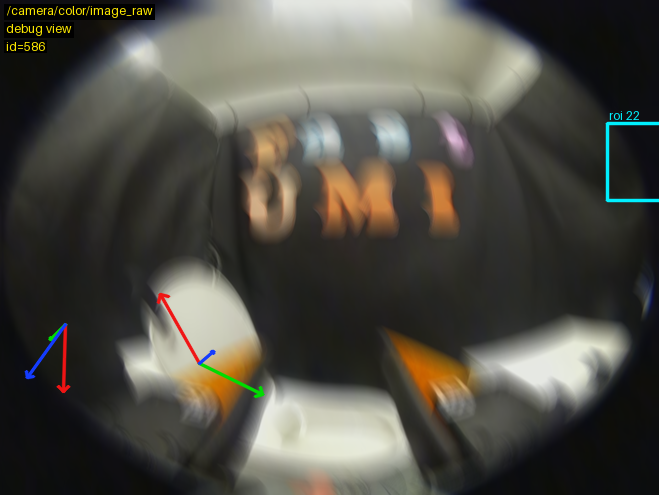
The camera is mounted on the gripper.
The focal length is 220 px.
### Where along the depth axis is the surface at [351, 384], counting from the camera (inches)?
approx. 41.2 in

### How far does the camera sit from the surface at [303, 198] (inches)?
approx. 45.1 in

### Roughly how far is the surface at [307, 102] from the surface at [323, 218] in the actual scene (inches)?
approx. 42.4 in

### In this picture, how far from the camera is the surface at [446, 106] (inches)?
approx. 42.8 in

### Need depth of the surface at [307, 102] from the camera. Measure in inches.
approx. 51.8 in

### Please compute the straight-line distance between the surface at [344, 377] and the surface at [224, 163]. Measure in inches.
approx. 68.3 in

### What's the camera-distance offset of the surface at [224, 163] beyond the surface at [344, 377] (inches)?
approx. 11.0 in

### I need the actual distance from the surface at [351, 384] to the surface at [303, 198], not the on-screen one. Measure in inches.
approx. 47.8 in

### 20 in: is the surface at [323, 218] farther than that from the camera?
yes

